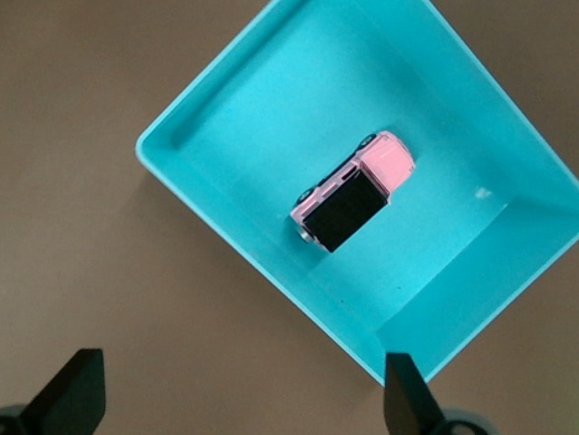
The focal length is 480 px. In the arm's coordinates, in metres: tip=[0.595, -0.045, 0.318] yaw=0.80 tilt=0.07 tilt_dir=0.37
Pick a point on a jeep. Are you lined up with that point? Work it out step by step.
Jeep: pixel (351, 191)
Going straight down, the gripper lands at: (245, 200)
Gap right in the picture ≈ 0.098 m
Gap up in the picture ≈ 0.014 m
Picture right, in the arm's axes = (cos(yaw), sin(yaw)) = (cos(0.80), sin(0.80)) = (0.697, 0.717)
Picture up, in the arm's axes = (-sin(yaw), cos(yaw)) = (-0.717, 0.697)
Move = gap right × picture right + gap up × picture up = 0.098 × (0.697, 0.717) + 0.014 × (-0.717, 0.697) = (0.058, 0.080) m
Goal = tip + move = (0.595, -0.045) + (0.058, 0.080) = (0.653, 0.035) m
Length of the move = √(0.058² + 0.080²) = 0.099 m
Lined up (within 0.02 m)? 0.099 ≥ 0.02, so no
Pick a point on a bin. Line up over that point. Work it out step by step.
Bin: pixel (438, 87)
Going straight down, the gripper lands at: (245, 200)
Gap right in the picture ≈ 0.188 m
Gap up in the picture ≈ 0.109 m
Picture right, in the arm's axes = (cos(yaw), sin(yaw)) = (cos(0.80), sin(0.80)) = (0.697, 0.717)
Picture up, in the arm's axes = (-sin(yaw), cos(yaw)) = (-0.717, 0.697)
Move = gap right × picture right + gap up × picture up = 0.188 × (0.697, 0.717) + 0.109 × (-0.717, 0.697) = (0.053, 0.211) m
Goal = tip + move = (0.595, -0.045) + (0.053, 0.211) = (0.648, 0.166) m
Length of the move = √(0.053² + 0.211²) = 0.218 m
Already lined up (within 0.02 m)? 0.218 ≥ 0.02, so no
